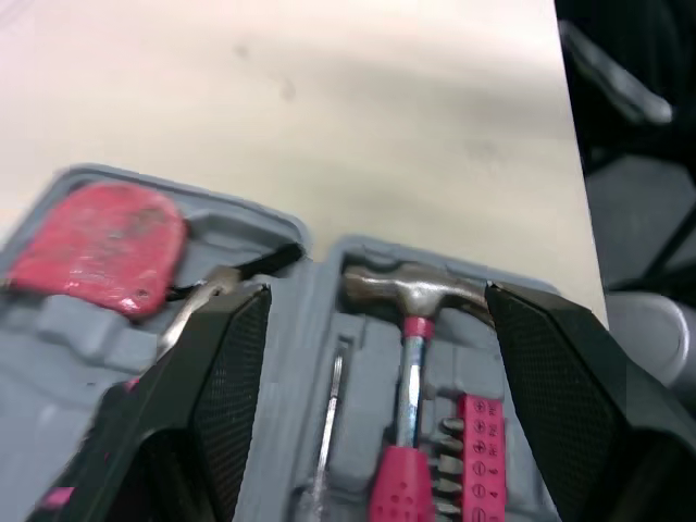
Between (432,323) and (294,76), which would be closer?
(432,323)

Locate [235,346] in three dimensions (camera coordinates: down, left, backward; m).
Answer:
(0.014, 0.020, -0.076)

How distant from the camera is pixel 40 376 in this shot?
0.511 feet

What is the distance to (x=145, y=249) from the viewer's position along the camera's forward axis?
0.180 meters

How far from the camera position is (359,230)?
225 millimetres

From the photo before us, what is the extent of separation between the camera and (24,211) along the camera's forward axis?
0.205 m

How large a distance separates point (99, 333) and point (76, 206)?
62 mm

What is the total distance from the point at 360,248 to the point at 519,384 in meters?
0.127

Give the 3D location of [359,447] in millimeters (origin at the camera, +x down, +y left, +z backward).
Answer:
(66, -5, -155)

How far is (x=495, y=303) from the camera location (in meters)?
0.102

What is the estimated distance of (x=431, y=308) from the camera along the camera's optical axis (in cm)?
18.9

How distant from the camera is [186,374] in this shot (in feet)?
0.209

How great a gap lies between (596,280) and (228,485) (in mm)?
227

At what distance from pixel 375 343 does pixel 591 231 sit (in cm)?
16.2

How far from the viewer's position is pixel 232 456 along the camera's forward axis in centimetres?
7.3

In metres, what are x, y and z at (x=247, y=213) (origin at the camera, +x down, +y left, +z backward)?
(-0.025, 0.048, -0.207)

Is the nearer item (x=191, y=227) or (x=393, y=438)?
(x=393, y=438)

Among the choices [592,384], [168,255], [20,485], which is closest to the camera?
[592,384]

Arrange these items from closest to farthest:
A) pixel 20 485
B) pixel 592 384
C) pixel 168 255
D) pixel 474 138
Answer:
pixel 592 384
pixel 20 485
pixel 168 255
pixel 474 138

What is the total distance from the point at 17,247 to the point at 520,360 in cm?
20.3

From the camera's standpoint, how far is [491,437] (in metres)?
0.168

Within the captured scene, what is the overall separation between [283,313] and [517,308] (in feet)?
0.374

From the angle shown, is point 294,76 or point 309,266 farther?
point 294,76
